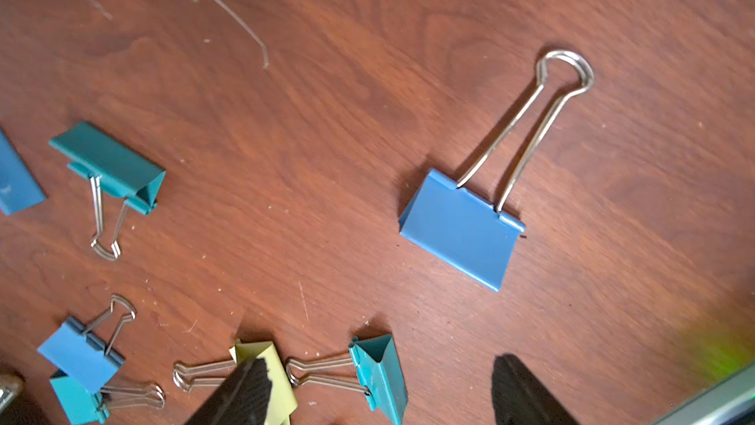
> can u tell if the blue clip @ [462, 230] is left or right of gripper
Confirmed: right.
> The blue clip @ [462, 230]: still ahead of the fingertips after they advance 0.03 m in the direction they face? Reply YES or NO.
YES
